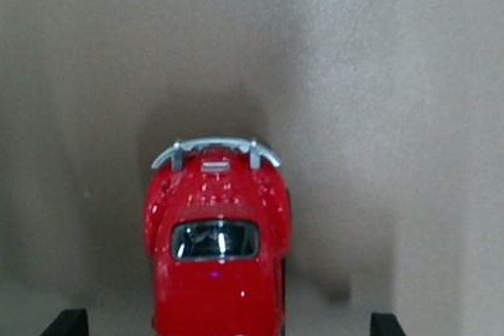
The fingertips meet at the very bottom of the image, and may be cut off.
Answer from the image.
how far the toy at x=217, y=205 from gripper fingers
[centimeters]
roughly 5.6 cm
